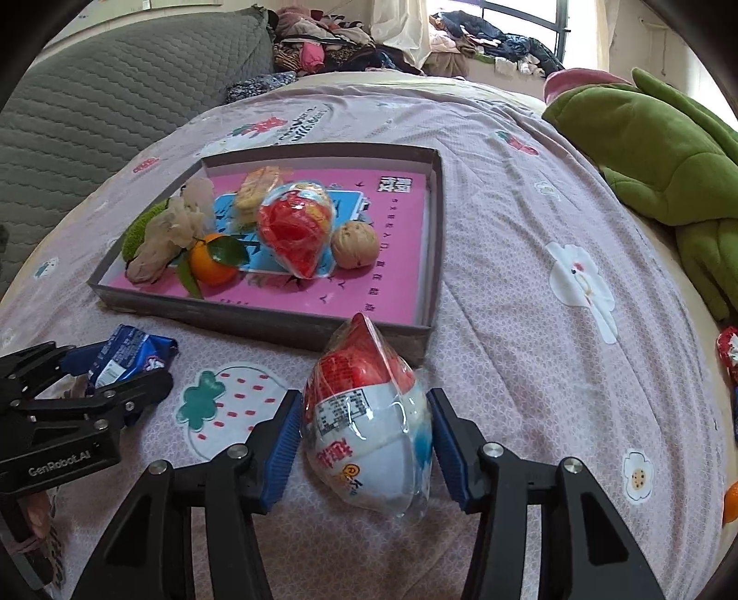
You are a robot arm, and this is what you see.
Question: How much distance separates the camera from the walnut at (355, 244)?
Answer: That's 16.5 centimetres.

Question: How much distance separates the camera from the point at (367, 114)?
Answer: That's 40.0 centimetres.

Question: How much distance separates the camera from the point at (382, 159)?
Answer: That's 26.2 centimetres.

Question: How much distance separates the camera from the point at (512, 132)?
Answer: That's 36.0 centimetres.

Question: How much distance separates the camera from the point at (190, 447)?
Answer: That's 11.2 centimetres.

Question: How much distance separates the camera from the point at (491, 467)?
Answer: That's 6.8 centimetres.

